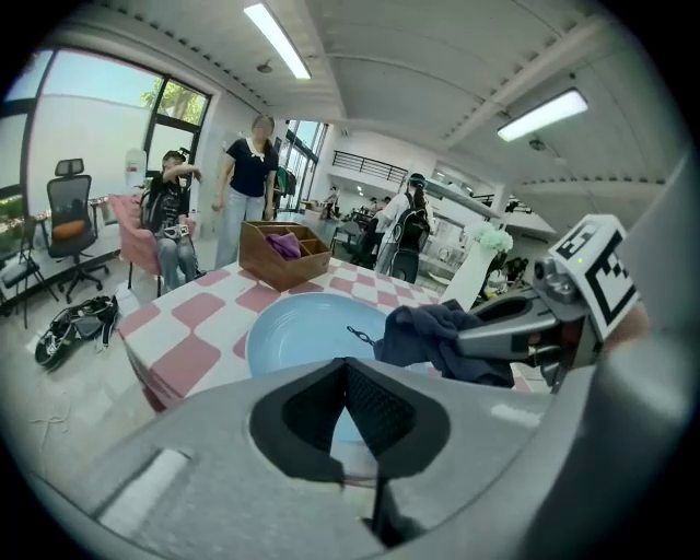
Depth-wise, how much farther is the point at <457, 194> than the point at <308, 419>?
Answer: about 2.096 metres
Quick one: the point at <302, 231> nearer the lens than the point at <411, 388>? Reply YES or NO.
Answer: NO
What's the distance from my viewpoint to the point at <364, 249>?
Answer: about 2.370 metres
Which sits in front relative to the camera, the point at <354, 341> or the point at <208, 194>?
Answer: the point at <354, 341>
Can you estimate how far the point at <354, 341> is from the point at <411, 388>?
Answer: about 0.217 metres
Quick check: how far is the point at <364, 249> from the point at <457, 194>?
Answer: about 1.769 metres
